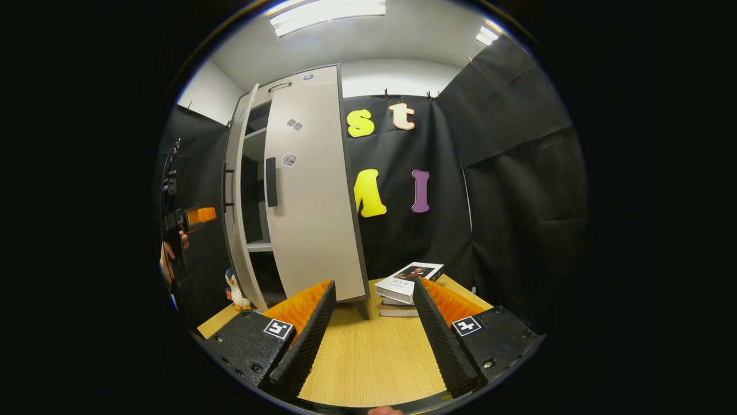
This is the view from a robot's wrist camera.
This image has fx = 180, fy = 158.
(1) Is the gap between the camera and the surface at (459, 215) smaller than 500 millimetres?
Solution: nope
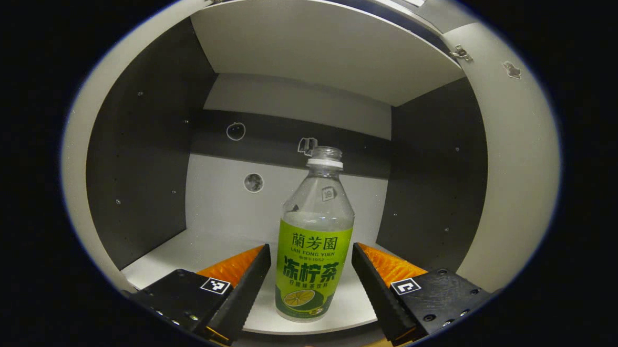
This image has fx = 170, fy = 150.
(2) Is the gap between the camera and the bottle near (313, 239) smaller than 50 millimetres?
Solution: nope
